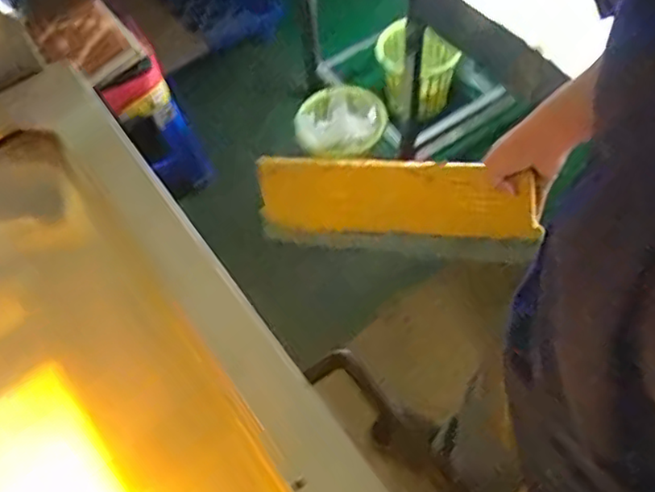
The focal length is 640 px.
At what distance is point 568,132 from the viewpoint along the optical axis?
28.43 inches

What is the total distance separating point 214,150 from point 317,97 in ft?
1.212

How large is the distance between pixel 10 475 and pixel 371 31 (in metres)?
1.605

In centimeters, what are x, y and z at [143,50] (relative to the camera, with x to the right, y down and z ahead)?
(-45.8, -48.5, 159.7)

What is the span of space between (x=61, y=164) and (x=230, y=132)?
110.7 centimetres

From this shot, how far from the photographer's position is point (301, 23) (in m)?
2.111

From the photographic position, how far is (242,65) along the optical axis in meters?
2.106

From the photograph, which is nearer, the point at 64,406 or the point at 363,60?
the point at 64,406

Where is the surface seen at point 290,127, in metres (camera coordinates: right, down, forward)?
(-0.121, -0.387, 2.097)

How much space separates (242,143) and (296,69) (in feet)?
1.044

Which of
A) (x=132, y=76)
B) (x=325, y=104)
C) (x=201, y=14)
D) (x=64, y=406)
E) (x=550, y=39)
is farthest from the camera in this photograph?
(x=201, y=14)

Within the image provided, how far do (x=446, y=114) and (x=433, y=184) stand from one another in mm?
1209

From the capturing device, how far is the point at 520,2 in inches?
56.97

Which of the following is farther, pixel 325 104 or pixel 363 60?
pixel 363 60

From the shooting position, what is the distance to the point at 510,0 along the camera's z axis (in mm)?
1443

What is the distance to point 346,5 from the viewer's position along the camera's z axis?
1.881 metres

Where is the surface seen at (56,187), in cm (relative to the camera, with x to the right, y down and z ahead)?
(-40.3, -8.7, 95.8)

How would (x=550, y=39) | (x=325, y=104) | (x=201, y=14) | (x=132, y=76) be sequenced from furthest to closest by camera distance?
(x=201, y=14) → (x=325, y=104) → (x=132, y=76) → (x=550, y=39)

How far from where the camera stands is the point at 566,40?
4.832ft

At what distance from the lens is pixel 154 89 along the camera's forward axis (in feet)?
5.573

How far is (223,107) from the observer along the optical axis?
2014mm

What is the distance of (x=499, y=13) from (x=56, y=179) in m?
1.022

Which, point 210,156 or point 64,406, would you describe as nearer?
point 64,406
